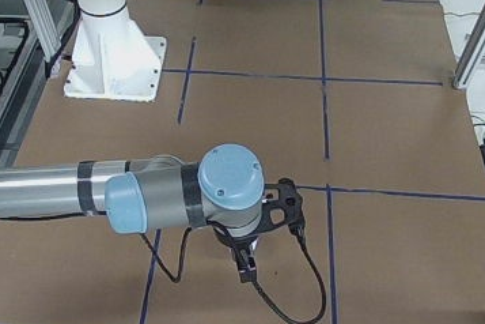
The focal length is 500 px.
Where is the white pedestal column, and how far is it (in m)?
(110, 57), 1.371 m
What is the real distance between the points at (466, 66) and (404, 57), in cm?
20.3
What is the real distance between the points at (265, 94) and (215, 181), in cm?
90.1
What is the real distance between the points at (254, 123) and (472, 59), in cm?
60.6
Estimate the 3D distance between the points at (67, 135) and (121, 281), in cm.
47.4
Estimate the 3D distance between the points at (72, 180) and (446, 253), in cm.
84.2
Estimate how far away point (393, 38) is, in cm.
158.0
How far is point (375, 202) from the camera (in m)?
1.219
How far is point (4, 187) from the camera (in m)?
0.716
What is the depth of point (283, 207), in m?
0.732
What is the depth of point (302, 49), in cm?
154.9
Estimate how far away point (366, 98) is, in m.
1.421
